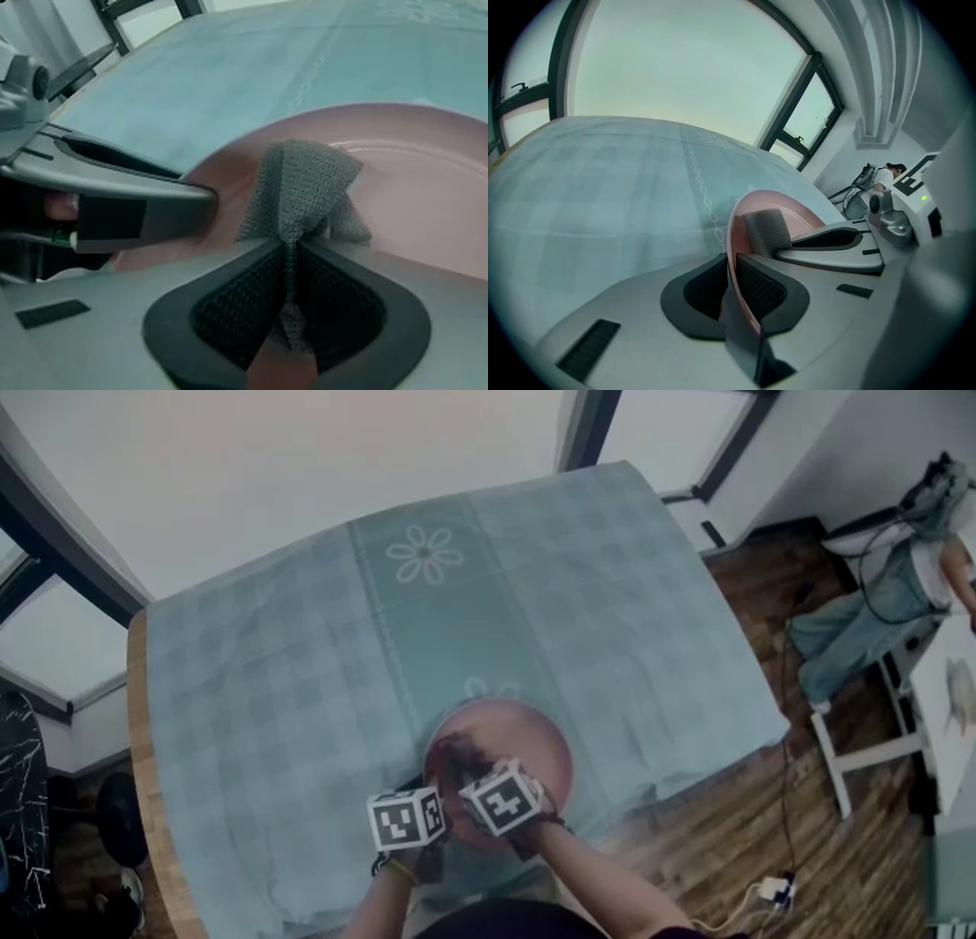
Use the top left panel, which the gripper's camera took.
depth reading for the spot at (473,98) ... 12.1 centimeters
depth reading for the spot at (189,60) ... 36.3 centimeters
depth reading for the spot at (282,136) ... 14.1 centimeters
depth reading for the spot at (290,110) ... 19.7 centimeters
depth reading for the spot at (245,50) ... 31.2 centimeters
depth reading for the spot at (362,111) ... 12.1 centimeters
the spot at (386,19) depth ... 23.2 centimeters
